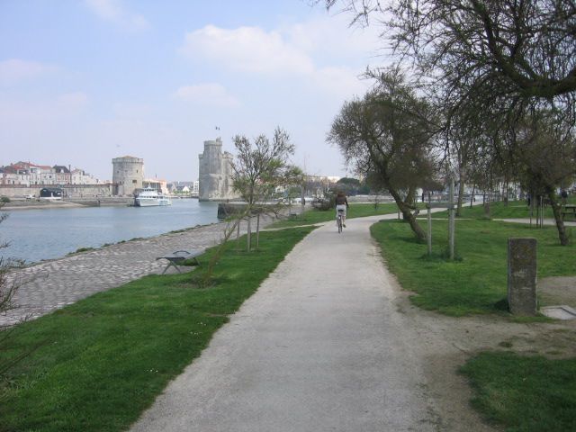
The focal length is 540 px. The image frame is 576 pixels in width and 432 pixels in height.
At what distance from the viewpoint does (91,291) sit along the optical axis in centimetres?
1258

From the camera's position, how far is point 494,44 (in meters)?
5.95

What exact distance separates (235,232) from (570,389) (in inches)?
1091

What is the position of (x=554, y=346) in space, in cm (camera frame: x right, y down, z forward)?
(314, 153, 639)

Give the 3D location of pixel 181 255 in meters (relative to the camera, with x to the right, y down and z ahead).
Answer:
(-3.16, 1.16, 16.11)

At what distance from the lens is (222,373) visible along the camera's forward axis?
5.63m

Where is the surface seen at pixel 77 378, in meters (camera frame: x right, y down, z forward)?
(-2.10, 1.62, 5.43)

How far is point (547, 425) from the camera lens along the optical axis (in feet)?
13.7

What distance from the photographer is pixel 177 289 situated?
36.1ft

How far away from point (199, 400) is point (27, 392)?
1666mm

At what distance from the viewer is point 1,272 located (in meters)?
4.38

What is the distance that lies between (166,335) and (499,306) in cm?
504

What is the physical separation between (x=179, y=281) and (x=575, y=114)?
27.7 ft

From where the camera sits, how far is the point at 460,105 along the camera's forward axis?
6.91 meters

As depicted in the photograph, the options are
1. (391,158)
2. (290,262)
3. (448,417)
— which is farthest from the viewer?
(391,158)

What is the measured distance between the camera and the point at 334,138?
2436 cm

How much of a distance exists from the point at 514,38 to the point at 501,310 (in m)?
4.11

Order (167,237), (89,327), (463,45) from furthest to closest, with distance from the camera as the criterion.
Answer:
(167,237) > (89,327) > (463,45)

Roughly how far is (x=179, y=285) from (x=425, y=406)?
7702 millimetres

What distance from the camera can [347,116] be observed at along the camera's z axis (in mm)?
22891

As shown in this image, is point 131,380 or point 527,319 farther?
point 527,319

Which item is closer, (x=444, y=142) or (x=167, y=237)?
(x=444, y=142)

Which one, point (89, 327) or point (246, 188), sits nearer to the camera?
point (89, 327)
